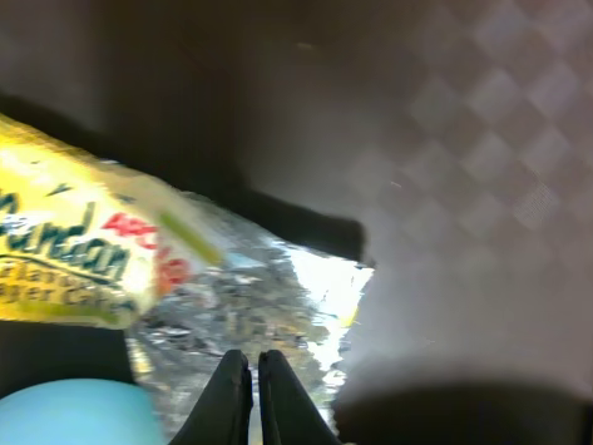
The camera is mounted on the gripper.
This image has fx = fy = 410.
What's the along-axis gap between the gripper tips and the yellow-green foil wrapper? Looks like 0.021 m.
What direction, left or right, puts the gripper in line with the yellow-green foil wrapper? From what I can see, left.
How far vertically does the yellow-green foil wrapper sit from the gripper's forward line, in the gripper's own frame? Should be 0.025 m up.
